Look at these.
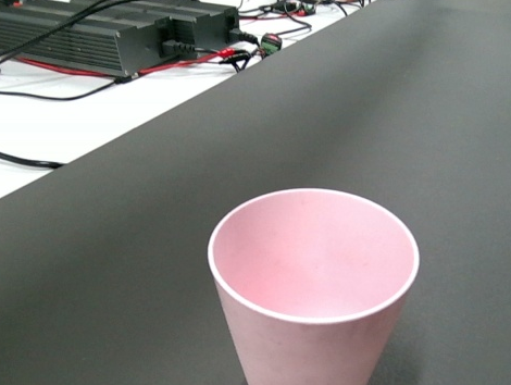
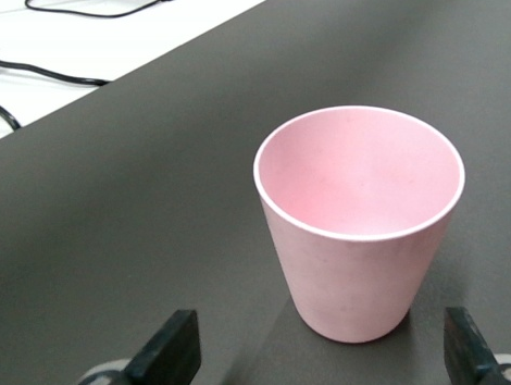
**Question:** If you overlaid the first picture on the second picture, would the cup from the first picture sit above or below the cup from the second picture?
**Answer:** below

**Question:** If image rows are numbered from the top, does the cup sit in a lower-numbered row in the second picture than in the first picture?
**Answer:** yes

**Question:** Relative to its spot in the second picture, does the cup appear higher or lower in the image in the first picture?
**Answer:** lower

